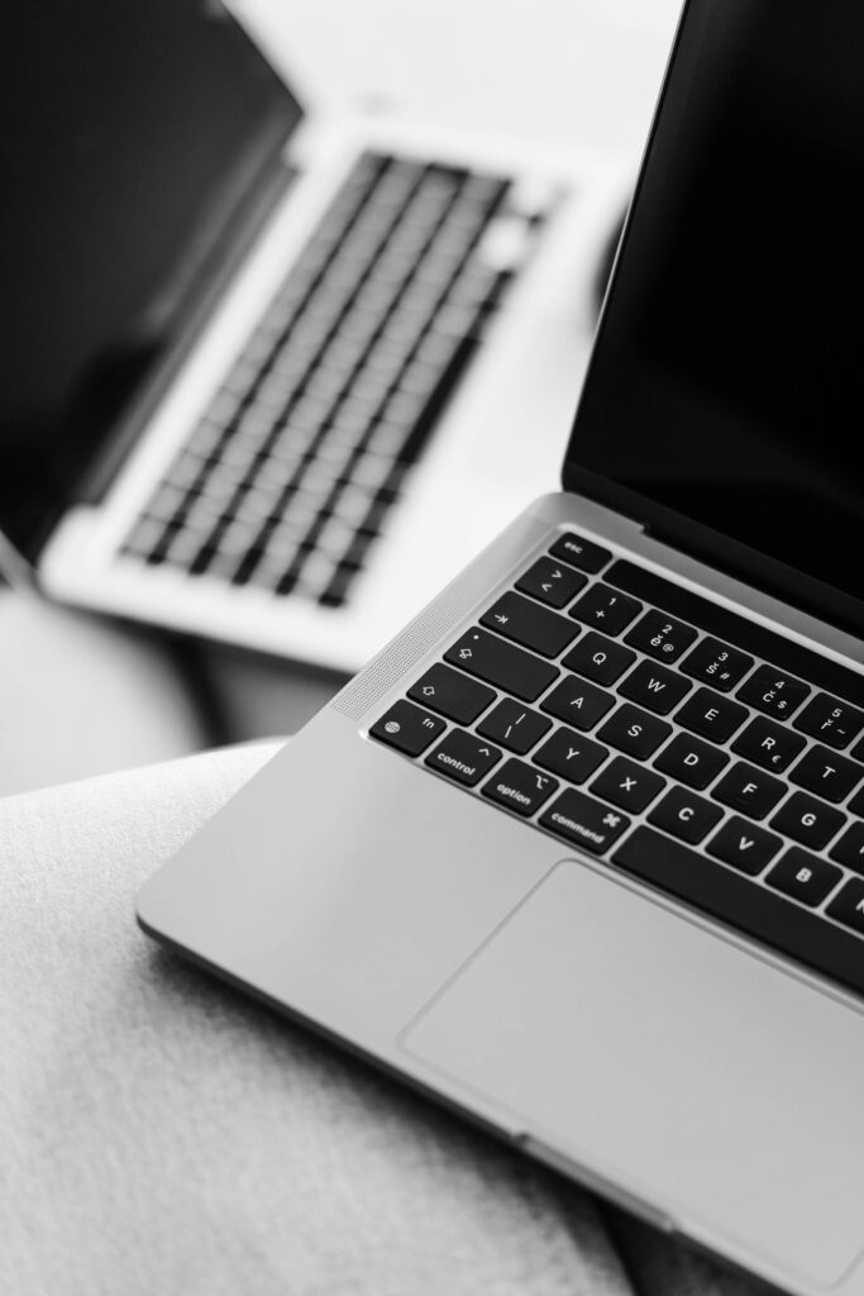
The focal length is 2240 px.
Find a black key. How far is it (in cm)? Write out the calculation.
Location: (501, 665)
Endpoints: (453, 644), (549, 684)
Size in pixels = √((549 - 453)² + (684 - 644)²) = 104 px
Actual size ≈ 3.3 cm
Distance from the camera = focal length · actual size / size in pixels = 2240 · 3.3 / 104 = 71.1 cm
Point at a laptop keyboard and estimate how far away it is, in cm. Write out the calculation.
Location: (337, 386)
Endpoints: (220, 577), (466, 172)
Size in pixels = √((466 - 220)² + (577 - 172)²) = 474 px
Actual size ≈ 19.4 cm
Distance from the camera = focal length · actual size / size in pixels = 2240 · 19.4 / 474 = 91.7 cm
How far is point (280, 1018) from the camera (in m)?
0.66
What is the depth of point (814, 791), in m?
0.69
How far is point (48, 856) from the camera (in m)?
0.71
